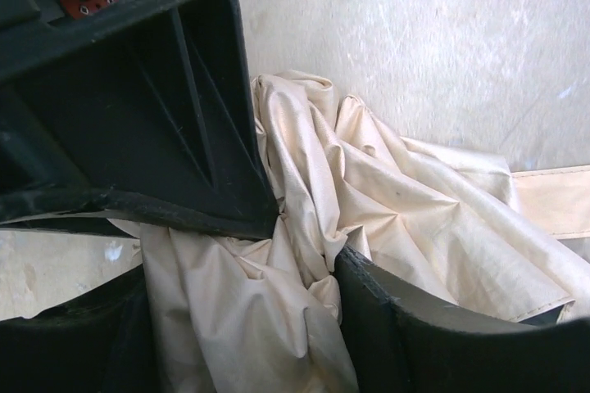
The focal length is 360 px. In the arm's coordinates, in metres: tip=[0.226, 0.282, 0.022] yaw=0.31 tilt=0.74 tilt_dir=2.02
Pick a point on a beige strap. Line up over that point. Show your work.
Beige strap: pixel (561, 191)
Going straight down, the gripper lands at: (258, 264)
Error right in the picture ≈ 0.124 m
Error up in the picture ≈ 0.030 m
Picture right, in the arm's axes = (cos(yaw), sin(yaw)) = (cos(0.31), sin(0.31)) = (0.952, 0.305)
Picture up, in the arm's axes = (-sin(yaw), cos(yaw)) = (-0.305, 0.952)
Move = error right × picture right + error up × picture up = 0.124 × (0.952, 0.305) + 0.030 × (-0.305, 0.952) = (0.109, 0.066) m
Goal = tip + move = (0.226, 0.282) + (0.109, 0.066) = (0.335, 0.348) m
Length of the move = √(0.109² + 0.066²) = 0.127 m
Lined up already (within 0.02 m)? 0.127 ≥ 0.02, so no
